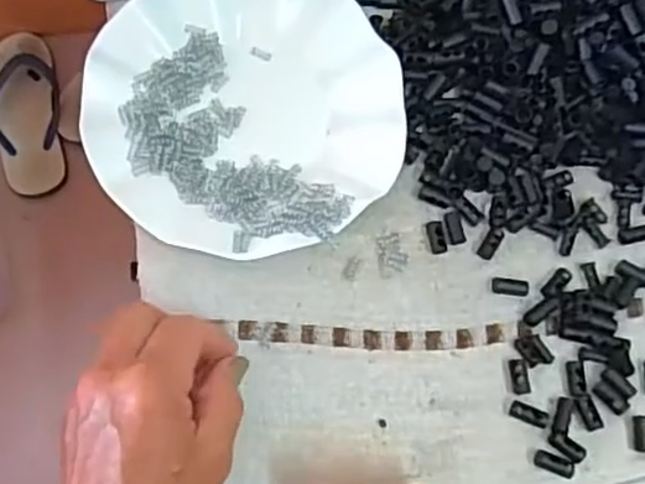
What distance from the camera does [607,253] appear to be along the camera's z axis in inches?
17.42

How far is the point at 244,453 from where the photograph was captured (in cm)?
39.0

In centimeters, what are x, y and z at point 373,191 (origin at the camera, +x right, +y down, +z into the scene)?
(2.6, -2.9, 41.6)

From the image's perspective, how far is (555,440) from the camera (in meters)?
0.404

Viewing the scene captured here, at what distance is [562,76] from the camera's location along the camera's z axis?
0.446 meters

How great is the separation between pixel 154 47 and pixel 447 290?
226 mm

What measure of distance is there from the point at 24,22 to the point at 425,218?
2.619 feet

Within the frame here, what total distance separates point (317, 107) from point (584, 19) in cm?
15.8

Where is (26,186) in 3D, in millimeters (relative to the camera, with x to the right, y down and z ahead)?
(-382, -72, 915)

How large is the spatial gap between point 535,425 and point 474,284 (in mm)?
80

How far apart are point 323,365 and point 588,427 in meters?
0.140

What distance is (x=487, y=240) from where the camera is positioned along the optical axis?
0.437 meters

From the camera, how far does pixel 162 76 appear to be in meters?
0.439

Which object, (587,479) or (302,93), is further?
(302,93)

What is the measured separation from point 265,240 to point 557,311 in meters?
0.166

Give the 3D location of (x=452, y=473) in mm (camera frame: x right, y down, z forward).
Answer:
(65, 119, 399)

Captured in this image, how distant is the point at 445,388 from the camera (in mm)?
411

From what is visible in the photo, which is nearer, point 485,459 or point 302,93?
point 485,459

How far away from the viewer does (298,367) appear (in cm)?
40.7

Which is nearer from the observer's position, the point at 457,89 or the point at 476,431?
the point at 476,431

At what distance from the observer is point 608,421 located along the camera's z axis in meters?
0.412
